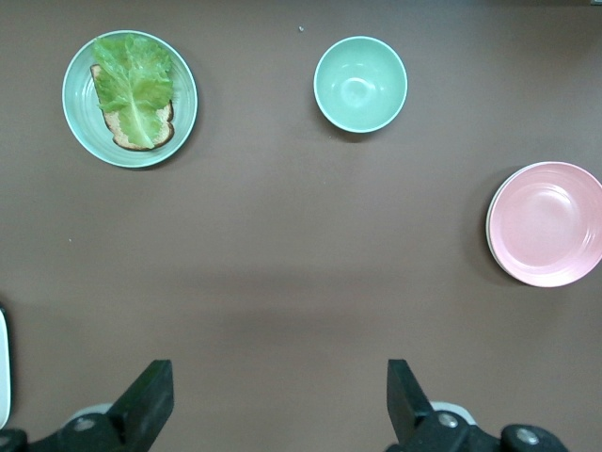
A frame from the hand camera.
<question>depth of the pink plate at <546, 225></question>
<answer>23.1 inches from the camera.</answer>
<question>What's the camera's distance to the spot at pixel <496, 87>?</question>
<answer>22.6 inches or so.</answer>
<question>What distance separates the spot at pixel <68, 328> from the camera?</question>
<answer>It's roughly 23.4 inches from the lens.</answer>
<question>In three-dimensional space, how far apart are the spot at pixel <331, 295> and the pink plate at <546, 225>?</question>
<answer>Estimated: 14.4 inches.</answer>
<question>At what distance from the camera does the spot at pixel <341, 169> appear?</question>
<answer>It's about 22.8 inches away.</answer>
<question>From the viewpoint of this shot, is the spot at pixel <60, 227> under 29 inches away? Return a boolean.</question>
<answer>True</answer>
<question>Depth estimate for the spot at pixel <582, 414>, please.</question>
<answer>I'd say 24.7 inches.</answer>
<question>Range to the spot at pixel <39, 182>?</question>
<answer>Roughly 22.6 inches from the viewpoint.</answer>
